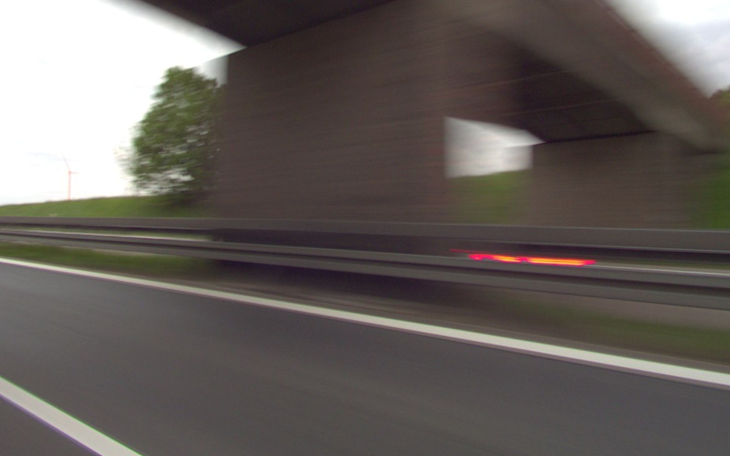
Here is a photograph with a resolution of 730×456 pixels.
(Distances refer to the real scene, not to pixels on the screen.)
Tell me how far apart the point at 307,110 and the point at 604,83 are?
9507 mm

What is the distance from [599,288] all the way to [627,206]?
1542 centimetres

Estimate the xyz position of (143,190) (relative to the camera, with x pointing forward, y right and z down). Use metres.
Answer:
(42.29, -18.27, -2.95)

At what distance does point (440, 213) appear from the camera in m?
7.61

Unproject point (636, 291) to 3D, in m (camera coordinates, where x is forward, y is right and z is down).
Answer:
(5.71, 2.70, 0.61)

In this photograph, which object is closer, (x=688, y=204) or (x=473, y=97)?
(x=473, y=97)

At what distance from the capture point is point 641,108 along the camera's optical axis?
1964 cm

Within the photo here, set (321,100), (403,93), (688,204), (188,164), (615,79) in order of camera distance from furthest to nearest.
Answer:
(188,164), (688,204), (615,79), (321,100), (403,93)

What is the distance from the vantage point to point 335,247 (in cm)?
784

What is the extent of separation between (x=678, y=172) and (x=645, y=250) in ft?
41.4

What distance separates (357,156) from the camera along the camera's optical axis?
8.41 m

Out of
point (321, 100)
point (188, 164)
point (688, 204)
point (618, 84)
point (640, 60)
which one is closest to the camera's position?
point (321, 100)

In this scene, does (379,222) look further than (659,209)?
No

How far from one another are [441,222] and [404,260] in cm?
70

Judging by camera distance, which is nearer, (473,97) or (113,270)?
(473,97)

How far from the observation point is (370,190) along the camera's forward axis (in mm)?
8307

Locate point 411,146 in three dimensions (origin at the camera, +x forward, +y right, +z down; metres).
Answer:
(7.86, 0.67, -1.17)

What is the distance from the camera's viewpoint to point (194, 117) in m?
37.4

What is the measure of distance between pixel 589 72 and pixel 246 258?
10.0 metres

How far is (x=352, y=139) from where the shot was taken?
8465 millimetres

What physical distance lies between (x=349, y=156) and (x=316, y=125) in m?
0.92

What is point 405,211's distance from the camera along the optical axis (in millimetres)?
7941

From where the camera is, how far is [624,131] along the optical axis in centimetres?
1992
